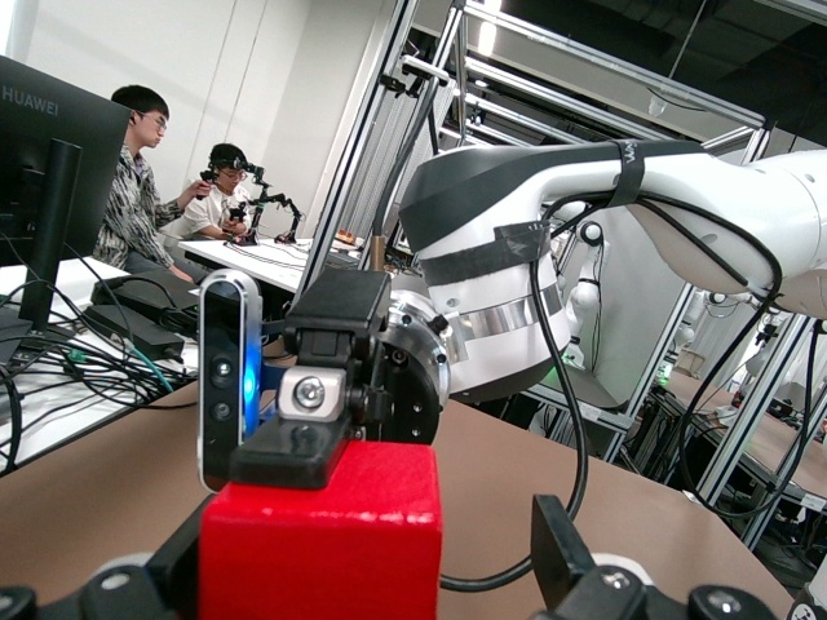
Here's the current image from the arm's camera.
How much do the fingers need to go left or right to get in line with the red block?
0.4cm to the left
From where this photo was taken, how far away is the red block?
10.8cm
